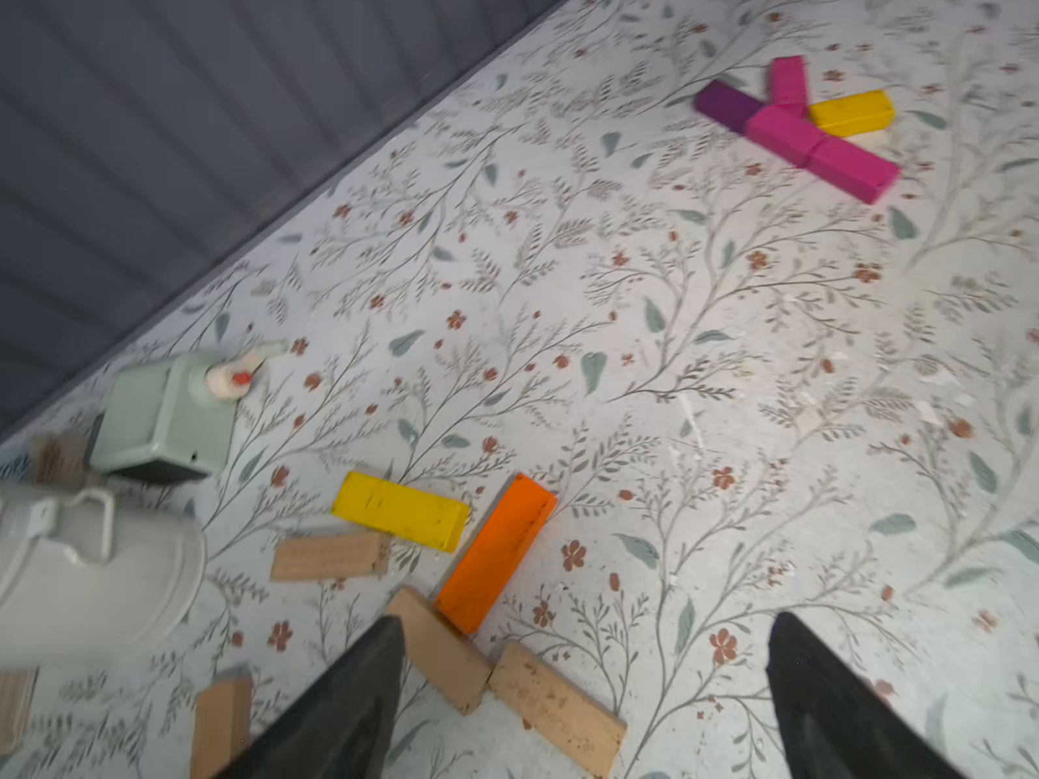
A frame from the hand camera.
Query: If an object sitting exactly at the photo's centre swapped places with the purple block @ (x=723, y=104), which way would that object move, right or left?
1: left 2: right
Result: 2
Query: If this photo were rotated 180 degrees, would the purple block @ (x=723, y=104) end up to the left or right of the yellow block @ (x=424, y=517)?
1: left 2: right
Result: 1
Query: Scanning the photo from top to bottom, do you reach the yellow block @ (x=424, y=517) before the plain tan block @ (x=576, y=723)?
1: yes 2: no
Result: 1
